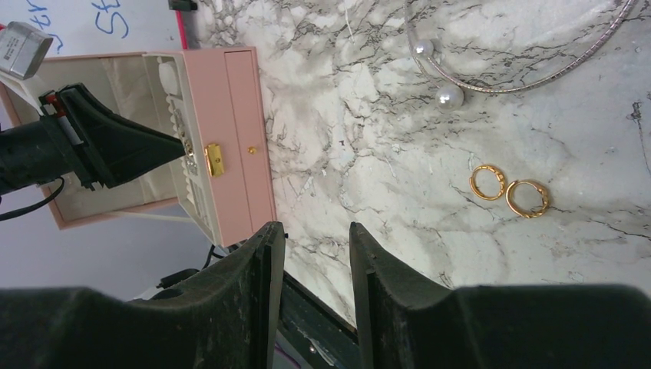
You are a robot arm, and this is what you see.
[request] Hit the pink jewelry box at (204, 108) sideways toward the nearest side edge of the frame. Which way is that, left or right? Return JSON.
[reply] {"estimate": "left"}
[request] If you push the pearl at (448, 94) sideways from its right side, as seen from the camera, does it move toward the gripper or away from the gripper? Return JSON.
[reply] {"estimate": "toward the gripper"}
